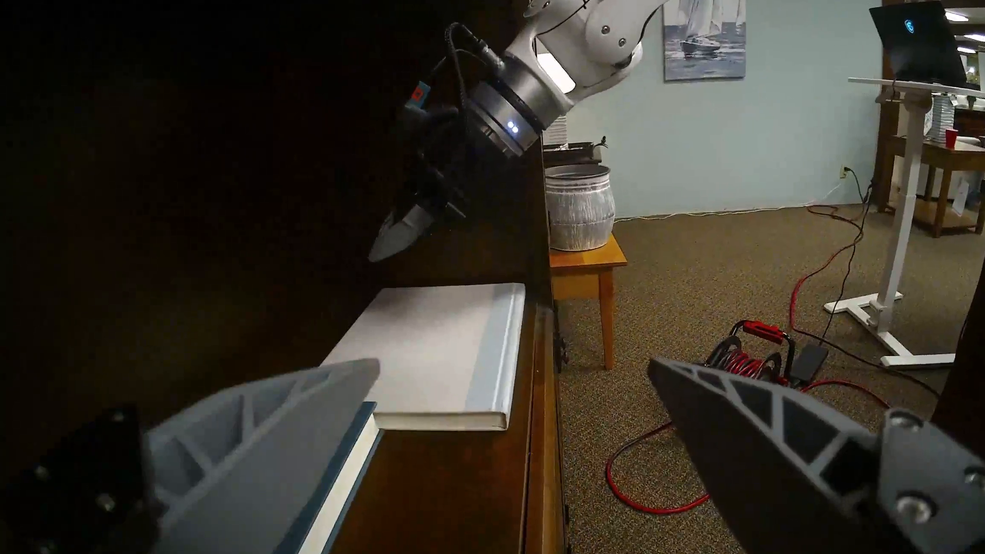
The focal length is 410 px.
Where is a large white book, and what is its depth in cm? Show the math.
Position in the image: (446, 343)
Endpoints: (327, 356), (517, 356)
Apparent size = 517 - 327 = 190 px
Physical size ≈ 20.0 cm
Distance from the camera = focal length * physical size / apparent size = 410 * 20.0 / 190 = 43.2 cm
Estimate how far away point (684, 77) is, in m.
2.860
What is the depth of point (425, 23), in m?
0.448
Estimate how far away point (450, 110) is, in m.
0.366
